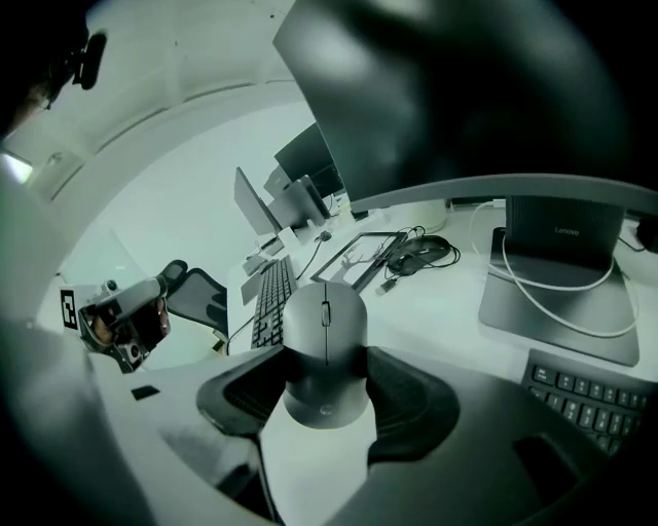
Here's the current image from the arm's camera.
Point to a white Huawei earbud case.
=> I can't tell, because I don't see any white Huawei earbud case.
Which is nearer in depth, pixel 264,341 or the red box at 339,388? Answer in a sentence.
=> I can't see the red box here.
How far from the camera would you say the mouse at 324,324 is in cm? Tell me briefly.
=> Close to 8.8 cm.
